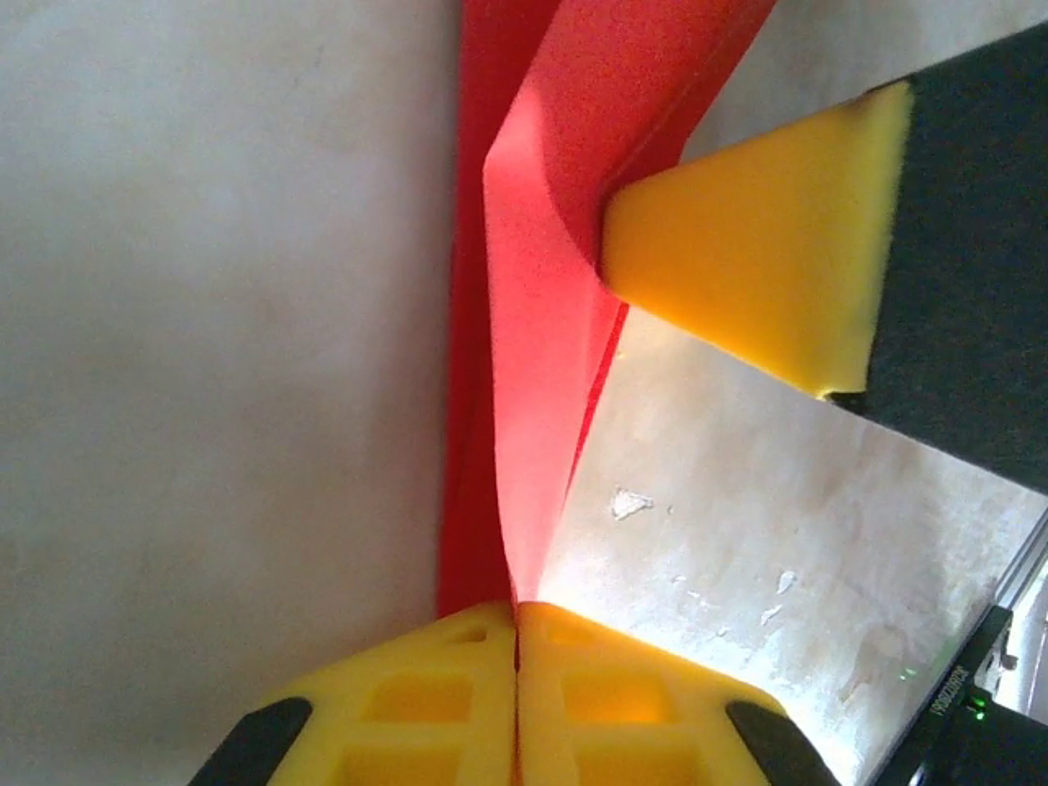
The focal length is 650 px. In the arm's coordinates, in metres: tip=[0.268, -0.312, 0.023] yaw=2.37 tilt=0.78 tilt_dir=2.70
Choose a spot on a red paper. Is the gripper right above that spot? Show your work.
Red paper: pixel (533, 328)
Going straight down, the gripper lands at: (481, 611)
Offset right in the picture ≈ 0.004 m
Offset up in the picture ≈ 0.044 m
Picture right, in the arm's axes = (cos(yaw), sin(yaw)) = (cos(2.37), sin(2.37)) = (-0.717, 0.697)
Picture up, in the arm's axes = (-sin(yaw), cos(yaw)) = (-0.697, -0.717)
Move = offset right · picture right + offset up · picture up = 0.004 · (-0.717, 0.697) + 0.044 · (-0.697, -0.717) = (-0.034, -0.029) m
Goal = tip + move = (0.268, -0.312) + (-0.034, -0.029) = (0.234, -0.341) m
Length of the move = √((-0.034)² + (-0.029)²) = 0.045 m
Lined up (within 0.02 m)? 0.045 ≥ 0.02, so no
